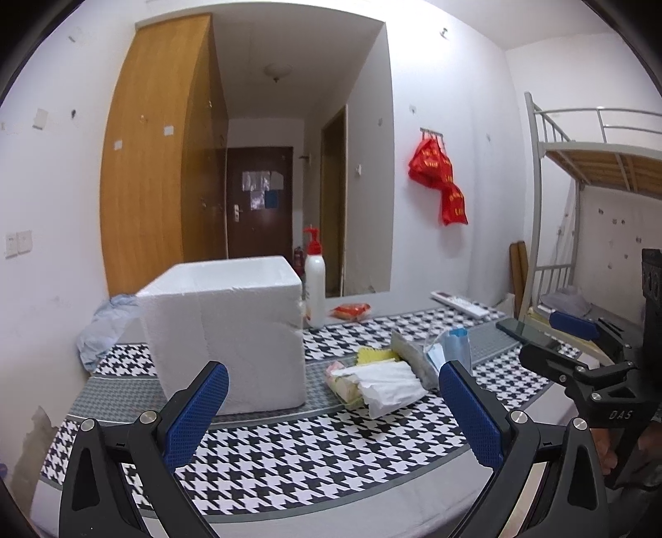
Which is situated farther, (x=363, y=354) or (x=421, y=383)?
(x=363, y=354)

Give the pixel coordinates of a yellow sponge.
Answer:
(372,355)

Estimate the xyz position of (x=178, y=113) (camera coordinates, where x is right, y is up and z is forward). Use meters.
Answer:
(-0.894, 1.009, 1.008)

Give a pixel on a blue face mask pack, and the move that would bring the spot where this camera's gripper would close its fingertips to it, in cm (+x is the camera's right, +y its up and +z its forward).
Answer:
(455,346), offset (16.2, -4.2, 17.2)

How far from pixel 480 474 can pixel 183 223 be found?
160.9 centimetres

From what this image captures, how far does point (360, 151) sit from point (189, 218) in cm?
136.6

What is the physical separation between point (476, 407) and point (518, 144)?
279.1cm

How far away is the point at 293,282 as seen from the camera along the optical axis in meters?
0.250

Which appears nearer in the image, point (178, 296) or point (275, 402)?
point (178, 296)

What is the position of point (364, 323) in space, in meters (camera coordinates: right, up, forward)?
(0.068, -0.075, 0.535)

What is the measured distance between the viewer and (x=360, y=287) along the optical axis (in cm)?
206.9

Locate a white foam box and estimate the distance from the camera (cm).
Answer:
[226, 331], 23.6 cm

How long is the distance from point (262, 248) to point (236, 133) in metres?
1.899

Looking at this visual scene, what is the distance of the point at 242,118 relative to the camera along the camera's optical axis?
3.133m

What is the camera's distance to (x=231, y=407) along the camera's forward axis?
0.858ft

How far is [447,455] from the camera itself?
0.206m

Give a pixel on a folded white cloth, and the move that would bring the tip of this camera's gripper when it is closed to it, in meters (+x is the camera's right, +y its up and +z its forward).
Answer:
(389,383), offset (0.065, -0.074, 0.140)

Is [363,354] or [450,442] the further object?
[363,354]

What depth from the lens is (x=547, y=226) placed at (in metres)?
1.679

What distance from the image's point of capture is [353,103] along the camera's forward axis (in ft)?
5.858

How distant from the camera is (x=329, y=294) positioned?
308.5 cm
